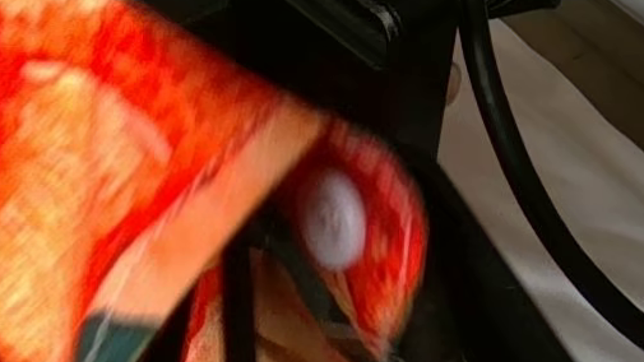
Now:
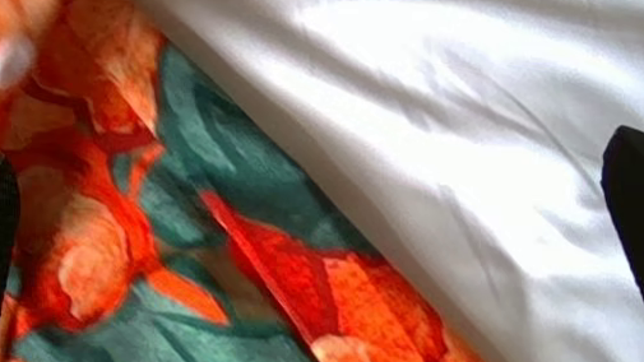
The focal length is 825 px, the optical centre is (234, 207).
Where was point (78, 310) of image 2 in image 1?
out of view
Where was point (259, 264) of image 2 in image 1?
out of view
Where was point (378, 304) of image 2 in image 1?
out of view
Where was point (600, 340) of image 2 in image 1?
out of view
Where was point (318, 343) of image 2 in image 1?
out of view
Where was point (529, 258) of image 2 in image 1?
out of view
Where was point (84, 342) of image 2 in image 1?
out of view
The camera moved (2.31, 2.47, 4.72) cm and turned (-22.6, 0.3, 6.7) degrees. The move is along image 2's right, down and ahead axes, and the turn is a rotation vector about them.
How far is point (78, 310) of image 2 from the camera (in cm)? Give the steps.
Same point in image 1: out of view, so can't triangulate
Estimated depth: about 24.1 cm
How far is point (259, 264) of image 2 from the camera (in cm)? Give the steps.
Same point in image 1: out of view, so can't triangulate
Estimated depth: about 24.7 cm
